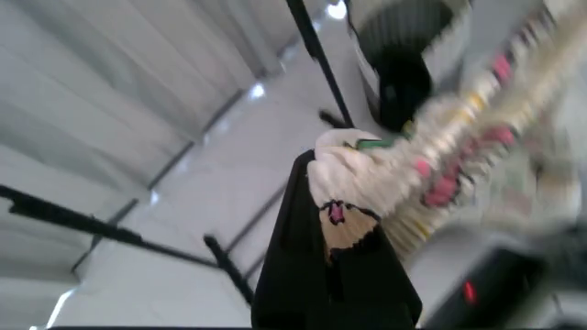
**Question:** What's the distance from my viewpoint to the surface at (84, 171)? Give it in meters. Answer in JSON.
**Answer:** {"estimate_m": 1.27}

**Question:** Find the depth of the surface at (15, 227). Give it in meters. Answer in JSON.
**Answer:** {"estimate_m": 1.23}

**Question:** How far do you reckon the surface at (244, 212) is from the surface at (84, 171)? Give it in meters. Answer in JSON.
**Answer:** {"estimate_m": 0.72}

